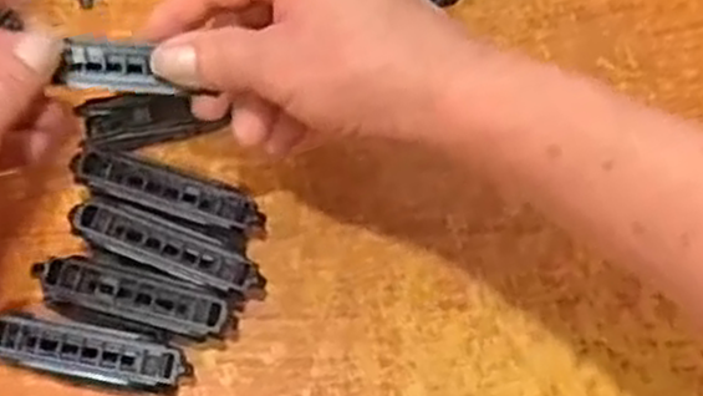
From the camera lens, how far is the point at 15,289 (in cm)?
39.5

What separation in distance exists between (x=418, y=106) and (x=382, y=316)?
121mm

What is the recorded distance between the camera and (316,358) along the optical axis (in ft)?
1.307

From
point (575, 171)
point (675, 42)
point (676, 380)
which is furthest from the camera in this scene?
point (675, 42)

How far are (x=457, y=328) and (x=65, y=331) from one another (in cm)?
15.9

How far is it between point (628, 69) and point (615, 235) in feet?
0.614

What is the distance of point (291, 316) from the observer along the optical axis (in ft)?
1.326

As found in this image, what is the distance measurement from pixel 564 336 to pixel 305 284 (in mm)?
109

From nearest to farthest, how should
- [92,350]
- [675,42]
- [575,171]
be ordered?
[575,171], [92,350], [675,42]

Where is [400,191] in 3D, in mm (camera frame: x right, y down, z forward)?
(21, -3, 431)

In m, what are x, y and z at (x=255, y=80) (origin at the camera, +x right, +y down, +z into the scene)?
(-0.034, -0.042, 0.344)

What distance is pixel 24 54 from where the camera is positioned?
34.0cm

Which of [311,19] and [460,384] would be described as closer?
[311,19]

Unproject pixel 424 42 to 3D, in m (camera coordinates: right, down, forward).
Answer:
(0.023, -0.049, 0.314)

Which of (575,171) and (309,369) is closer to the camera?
(575,171)

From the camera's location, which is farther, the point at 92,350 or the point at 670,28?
the point at 670,28

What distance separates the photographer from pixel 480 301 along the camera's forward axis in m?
0.415

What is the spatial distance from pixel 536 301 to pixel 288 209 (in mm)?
112

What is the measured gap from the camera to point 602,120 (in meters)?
0.299

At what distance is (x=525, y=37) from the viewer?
468 millimetres

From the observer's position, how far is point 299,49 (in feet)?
1.078

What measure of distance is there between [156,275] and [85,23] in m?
0.134

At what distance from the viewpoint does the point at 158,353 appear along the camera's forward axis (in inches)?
14.79
